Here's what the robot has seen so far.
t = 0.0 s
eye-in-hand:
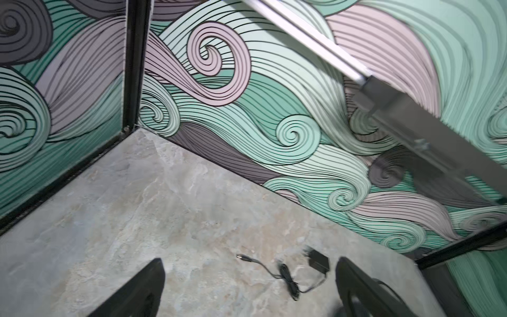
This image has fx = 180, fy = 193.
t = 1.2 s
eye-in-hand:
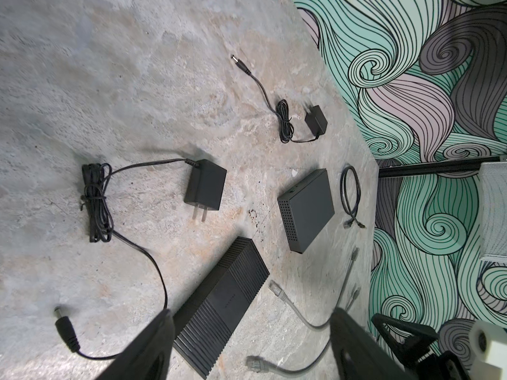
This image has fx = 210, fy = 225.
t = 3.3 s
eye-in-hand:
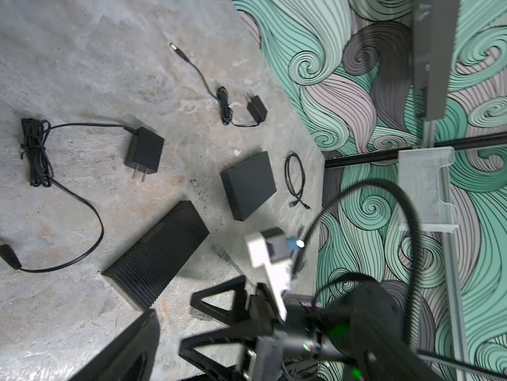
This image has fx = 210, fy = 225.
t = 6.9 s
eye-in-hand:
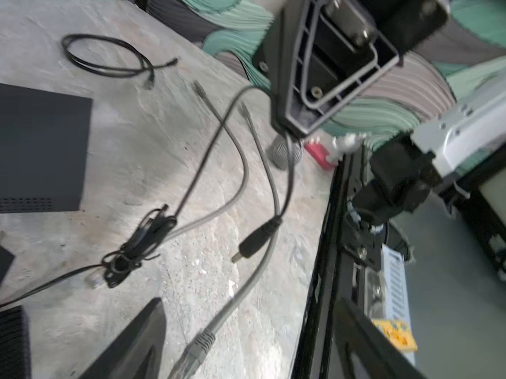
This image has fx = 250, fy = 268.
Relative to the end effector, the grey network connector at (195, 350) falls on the left.
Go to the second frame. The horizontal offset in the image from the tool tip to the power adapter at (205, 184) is 5 cm left.
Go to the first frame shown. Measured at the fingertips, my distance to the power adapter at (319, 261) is 45 cm.
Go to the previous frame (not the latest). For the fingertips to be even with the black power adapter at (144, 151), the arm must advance 22 cm.
